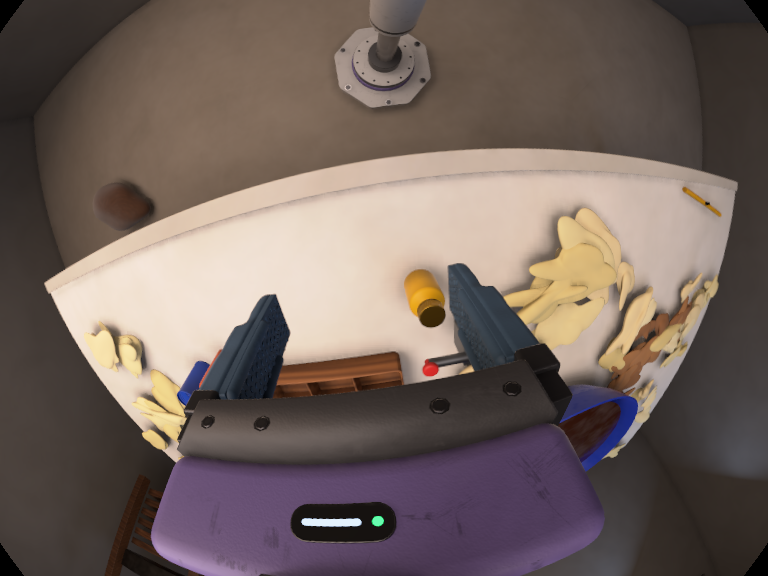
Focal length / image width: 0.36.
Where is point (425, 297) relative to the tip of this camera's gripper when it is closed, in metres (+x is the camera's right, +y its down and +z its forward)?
(0.067, 0.005, 0.216)

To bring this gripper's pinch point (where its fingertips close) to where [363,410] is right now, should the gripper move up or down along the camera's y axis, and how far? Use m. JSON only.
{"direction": "down", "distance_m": 0.021}

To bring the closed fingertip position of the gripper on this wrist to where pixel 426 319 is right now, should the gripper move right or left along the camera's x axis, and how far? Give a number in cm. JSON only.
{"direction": "right", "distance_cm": 6.7}

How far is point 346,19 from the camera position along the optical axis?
2.410 ft

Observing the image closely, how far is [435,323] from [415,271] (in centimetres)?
9.9

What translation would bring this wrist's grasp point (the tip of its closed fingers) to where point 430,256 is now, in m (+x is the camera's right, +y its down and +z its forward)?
(0.083, -0.056, 0.272)

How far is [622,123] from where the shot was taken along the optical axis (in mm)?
928

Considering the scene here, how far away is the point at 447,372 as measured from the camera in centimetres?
54.5

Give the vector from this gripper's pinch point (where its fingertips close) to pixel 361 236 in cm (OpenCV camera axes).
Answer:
(-2.2, -8.3, 25.1)

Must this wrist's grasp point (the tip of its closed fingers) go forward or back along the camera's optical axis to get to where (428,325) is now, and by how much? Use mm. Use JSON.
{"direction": "forward", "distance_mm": 209}

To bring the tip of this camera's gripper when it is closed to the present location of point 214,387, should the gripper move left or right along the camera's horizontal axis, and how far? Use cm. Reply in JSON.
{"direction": "left", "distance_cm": 5.0}

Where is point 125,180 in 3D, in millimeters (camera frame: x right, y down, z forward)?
(-1342, -558, 917)

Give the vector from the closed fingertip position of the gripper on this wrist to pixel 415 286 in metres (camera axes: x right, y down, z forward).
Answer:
(0.055, -0.009, 0.236)

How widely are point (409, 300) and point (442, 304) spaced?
0.046 m

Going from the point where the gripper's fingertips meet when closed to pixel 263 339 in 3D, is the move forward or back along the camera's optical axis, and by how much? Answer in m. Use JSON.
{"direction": "back", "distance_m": 0.031}

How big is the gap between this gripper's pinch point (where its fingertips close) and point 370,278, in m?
0.284

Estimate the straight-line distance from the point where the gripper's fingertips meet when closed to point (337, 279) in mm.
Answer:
288

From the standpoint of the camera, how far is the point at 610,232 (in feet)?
1.314

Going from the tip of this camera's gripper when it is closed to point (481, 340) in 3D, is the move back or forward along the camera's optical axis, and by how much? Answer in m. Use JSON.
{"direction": "back", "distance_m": 0.049}

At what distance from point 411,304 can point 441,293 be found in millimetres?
44
